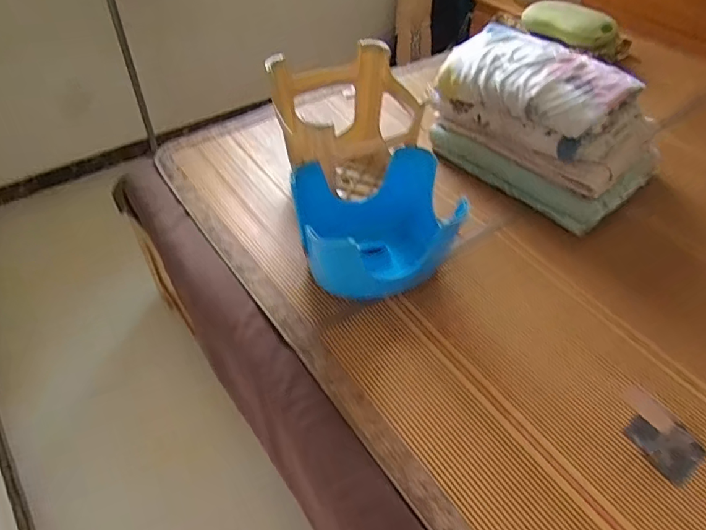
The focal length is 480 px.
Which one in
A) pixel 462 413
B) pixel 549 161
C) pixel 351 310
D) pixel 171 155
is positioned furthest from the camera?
pixel 171 155

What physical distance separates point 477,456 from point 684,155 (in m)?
1.102

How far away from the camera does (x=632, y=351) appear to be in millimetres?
932

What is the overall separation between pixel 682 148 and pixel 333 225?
40.96 inches

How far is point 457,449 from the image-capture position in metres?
0.800

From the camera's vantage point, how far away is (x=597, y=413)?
836 millimetres

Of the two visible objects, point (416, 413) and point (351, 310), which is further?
point (351, 310)

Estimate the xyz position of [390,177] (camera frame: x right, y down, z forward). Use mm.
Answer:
(80, -188, 1039)

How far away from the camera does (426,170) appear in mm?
1027

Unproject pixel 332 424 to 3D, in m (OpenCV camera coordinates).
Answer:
(-0.034, 0.263, 0.799)

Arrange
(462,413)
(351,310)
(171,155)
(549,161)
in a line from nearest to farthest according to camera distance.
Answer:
(462,413) < (351,310) < (549,161) < (171,155)

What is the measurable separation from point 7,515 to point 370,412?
875 mm

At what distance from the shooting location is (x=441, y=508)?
0.723 meters

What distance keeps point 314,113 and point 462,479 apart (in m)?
1.062

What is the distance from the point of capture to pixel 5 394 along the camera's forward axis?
1.297 metres

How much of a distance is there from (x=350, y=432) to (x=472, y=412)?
214 mm

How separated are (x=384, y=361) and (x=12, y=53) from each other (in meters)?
1.710

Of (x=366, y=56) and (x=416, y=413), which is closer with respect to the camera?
(x=416, y=413)

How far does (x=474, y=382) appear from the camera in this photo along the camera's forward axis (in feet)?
2.851

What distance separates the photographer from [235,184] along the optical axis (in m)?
1.220

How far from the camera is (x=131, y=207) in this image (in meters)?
1.215

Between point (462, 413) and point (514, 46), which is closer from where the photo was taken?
point (462, 413)

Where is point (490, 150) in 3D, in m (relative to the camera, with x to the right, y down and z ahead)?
(0.345, -0.286, 1.214)
